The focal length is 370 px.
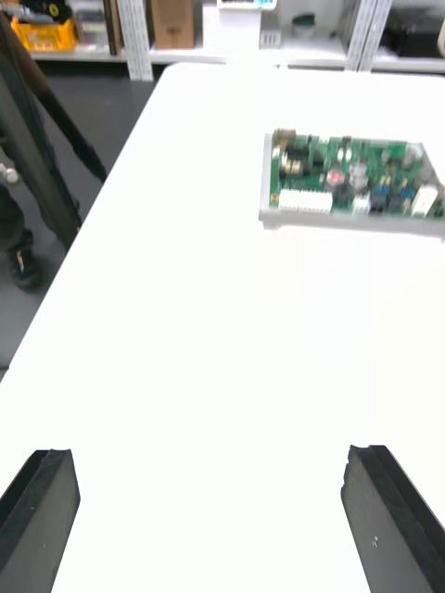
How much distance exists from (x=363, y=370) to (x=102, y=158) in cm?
174.5

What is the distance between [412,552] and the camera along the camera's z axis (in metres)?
0.07

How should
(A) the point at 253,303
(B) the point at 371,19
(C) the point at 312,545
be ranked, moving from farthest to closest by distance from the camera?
(B) the point at 371,19
(A) the point at 253,303
(C) the point at 312,545

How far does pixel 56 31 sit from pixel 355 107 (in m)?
2.23

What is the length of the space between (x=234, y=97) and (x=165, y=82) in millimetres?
192

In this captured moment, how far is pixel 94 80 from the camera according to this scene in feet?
7.76

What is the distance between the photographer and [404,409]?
39.3 cm

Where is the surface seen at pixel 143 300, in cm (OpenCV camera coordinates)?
(-10.1, 0.7, 48.4)

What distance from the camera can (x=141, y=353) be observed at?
0.44 m

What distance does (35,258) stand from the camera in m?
1.51

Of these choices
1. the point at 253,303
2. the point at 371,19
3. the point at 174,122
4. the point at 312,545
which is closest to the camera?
the point at 312,545

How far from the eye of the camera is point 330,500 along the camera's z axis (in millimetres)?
341

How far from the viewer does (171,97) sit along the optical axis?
816mm

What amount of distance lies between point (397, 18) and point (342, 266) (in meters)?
2.52

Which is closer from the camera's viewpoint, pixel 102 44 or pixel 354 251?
pixel 354 251

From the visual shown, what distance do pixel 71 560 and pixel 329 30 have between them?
297.9cm

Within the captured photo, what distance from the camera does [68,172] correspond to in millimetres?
1773

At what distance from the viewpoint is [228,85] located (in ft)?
2.77

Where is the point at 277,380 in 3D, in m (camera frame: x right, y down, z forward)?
(0.066, 0.098, 0.415)

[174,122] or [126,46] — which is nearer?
[174,122]

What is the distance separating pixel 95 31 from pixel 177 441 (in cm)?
267.1

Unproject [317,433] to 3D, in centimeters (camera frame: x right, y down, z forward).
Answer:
(10.3, 14.5, 37.9)

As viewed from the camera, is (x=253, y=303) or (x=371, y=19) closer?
(x=253, y=303)
